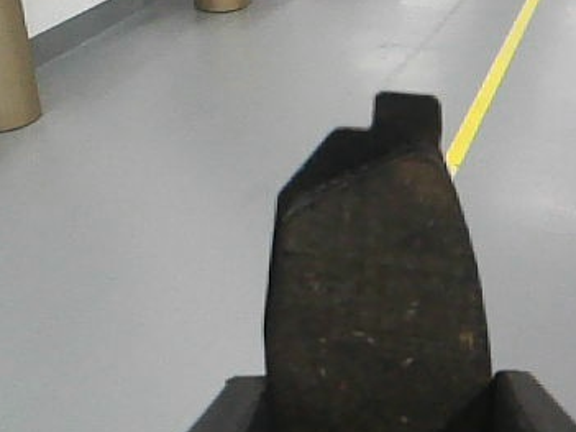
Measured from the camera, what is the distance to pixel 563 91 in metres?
2.693

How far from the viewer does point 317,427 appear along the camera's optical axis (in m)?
0.125

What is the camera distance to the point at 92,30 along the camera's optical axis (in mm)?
3373

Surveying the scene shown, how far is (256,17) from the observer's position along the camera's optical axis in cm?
354.1

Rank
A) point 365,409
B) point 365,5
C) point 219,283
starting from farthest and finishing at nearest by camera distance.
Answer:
point 365,5
point 219,283
point 365,409

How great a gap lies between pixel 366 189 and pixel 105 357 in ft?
5.361

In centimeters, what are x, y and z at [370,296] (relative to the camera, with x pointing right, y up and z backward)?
(1.3, -1.2, -12.4)

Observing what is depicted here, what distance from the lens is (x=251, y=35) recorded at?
10.942 feet

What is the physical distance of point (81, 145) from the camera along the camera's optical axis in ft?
8.428

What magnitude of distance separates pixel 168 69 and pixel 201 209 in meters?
1.053

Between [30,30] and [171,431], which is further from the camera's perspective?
[30,30]

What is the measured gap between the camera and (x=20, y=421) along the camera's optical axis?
5.113ft

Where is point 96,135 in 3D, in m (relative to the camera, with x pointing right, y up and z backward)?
(-0.590, 0.249, -2.619)

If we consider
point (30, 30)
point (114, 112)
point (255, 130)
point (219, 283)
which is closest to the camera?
point (219, 283)

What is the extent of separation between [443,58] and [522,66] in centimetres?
29.6

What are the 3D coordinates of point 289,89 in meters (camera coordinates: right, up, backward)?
(0.008, 0.436, -2.826)

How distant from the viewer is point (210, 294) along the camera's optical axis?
6.014 ft

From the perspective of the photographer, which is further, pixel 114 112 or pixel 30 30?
pixel 30 30

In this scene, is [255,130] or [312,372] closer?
[312,372]

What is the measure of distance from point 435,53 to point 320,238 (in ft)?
9.943

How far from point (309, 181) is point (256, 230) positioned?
1927mm

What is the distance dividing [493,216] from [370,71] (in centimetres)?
103.6

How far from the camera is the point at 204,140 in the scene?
2523 millimetres
